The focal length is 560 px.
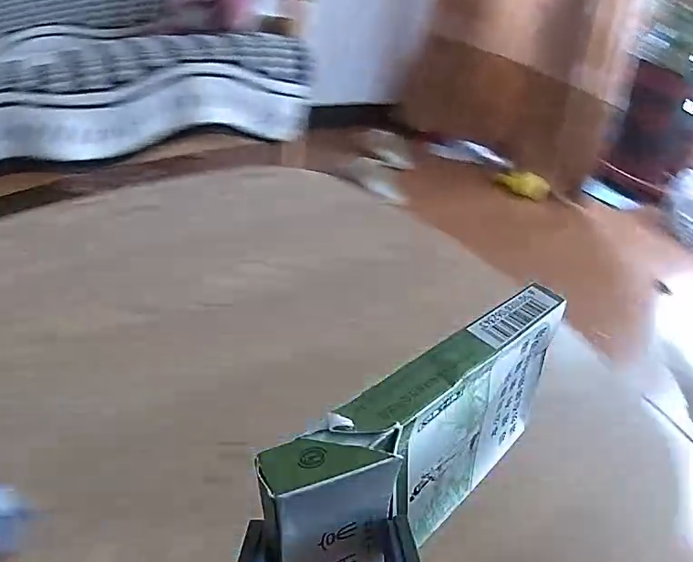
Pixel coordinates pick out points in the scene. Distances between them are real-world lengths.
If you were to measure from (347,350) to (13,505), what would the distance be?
218mm

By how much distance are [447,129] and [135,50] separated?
1475mm

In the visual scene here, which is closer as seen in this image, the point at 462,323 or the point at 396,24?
the point at 462,323

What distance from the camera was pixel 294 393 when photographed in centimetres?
31.4

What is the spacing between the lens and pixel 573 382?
357 millimetres

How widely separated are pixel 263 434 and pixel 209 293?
136 millimetres

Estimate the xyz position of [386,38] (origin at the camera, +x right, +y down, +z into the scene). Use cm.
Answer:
(16.5, -99.5, 213.0)

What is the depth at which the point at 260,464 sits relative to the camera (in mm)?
100

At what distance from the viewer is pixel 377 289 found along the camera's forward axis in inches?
16.45

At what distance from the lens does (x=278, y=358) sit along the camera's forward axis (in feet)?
1.107

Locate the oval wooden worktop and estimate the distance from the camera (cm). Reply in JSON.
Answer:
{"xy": [102, 352], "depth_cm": 32.3}

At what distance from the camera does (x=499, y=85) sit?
2.050m

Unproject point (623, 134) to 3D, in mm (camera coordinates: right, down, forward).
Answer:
(1195, -692, 2196)

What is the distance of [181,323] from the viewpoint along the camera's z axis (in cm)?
35.6

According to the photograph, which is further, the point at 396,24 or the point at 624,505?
the point at 396,24

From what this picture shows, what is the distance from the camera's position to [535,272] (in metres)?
1.423

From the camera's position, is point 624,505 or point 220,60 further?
point 220,60

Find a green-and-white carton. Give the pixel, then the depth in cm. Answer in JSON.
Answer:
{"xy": [412, 444], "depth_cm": 11.8}

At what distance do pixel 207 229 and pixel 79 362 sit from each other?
0.184m
